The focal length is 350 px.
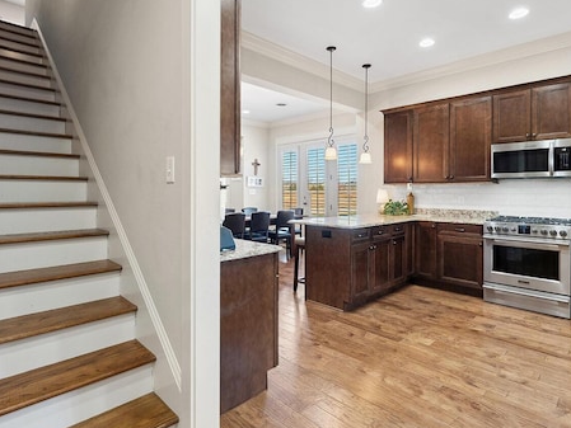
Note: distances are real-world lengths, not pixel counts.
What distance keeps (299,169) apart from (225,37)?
646 cm

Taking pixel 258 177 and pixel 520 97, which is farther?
pixel 258 177

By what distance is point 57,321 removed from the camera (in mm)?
1681

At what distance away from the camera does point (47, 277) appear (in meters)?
1.81

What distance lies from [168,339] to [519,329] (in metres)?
3.14

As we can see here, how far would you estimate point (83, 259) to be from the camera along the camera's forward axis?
216 cm

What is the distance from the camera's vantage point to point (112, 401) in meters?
1.66

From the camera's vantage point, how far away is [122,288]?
2.06m

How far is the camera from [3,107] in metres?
2.93

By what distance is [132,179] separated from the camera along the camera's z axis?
6.57ft

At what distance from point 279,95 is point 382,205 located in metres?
2.84

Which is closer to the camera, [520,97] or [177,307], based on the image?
[177,307]

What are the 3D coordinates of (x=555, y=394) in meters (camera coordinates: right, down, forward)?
(1.67, 1.12, 2.25)

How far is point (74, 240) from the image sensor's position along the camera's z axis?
6.99ft

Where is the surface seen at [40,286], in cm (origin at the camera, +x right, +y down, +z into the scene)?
(-125, 37, 180)

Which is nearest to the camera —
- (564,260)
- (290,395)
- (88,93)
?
(290,395)

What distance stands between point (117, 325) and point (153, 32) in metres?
1.54

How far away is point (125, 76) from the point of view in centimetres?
209

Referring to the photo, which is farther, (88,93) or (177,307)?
(88,93)

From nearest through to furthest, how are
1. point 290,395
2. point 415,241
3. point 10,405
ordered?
point 10,405
point 290,395
point 415,241

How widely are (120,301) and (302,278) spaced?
10.4 feet

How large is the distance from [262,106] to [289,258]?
319 cm

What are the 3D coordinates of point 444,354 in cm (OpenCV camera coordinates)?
(122, 108, 276)
